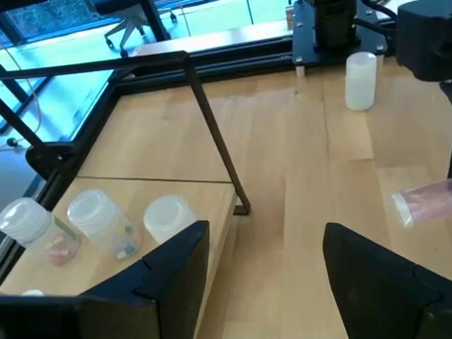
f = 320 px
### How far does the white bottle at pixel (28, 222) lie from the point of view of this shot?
0.256 meters

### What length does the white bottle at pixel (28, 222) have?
0.067 meters

